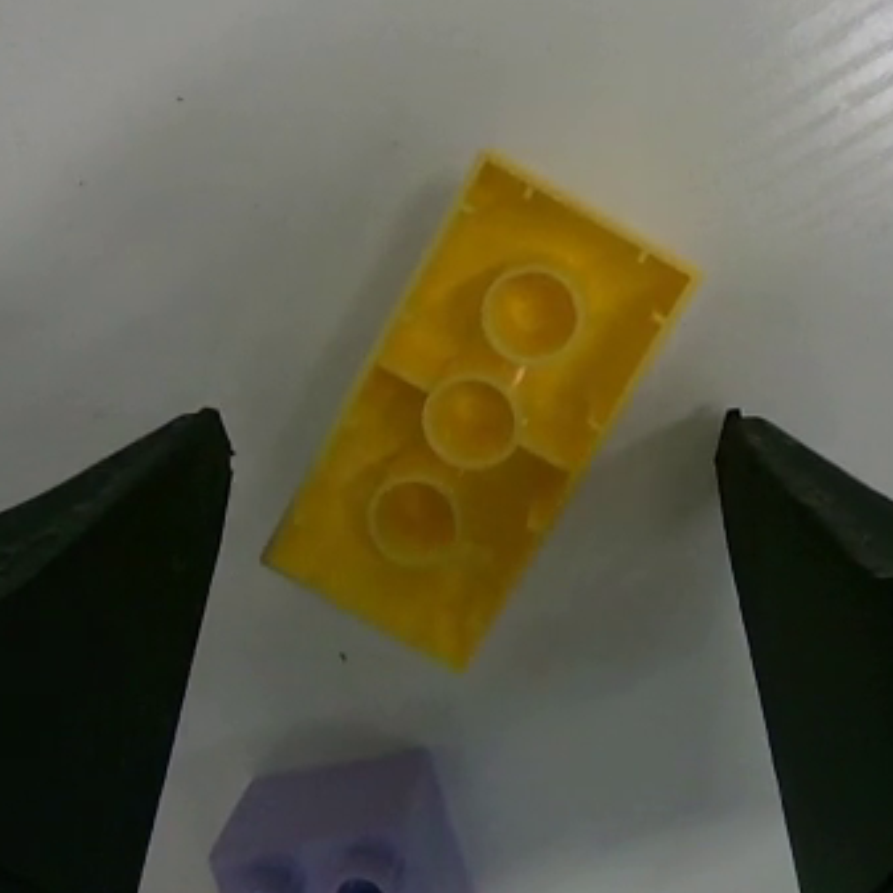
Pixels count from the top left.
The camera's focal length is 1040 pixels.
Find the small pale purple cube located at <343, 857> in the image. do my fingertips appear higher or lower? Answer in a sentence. The fingertips are higher in the image.
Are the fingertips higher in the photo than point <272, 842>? Yes.
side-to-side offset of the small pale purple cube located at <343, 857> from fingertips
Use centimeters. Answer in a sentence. The left/right gap between the gripper fingers and the small pale purple cube located at <343, 857> measures 1.8cm left.
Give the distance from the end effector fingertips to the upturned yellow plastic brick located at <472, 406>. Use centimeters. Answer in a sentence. The upturned yellow plastic brick located at <472, 406> lies roughly 1.7cm from the fingertips.
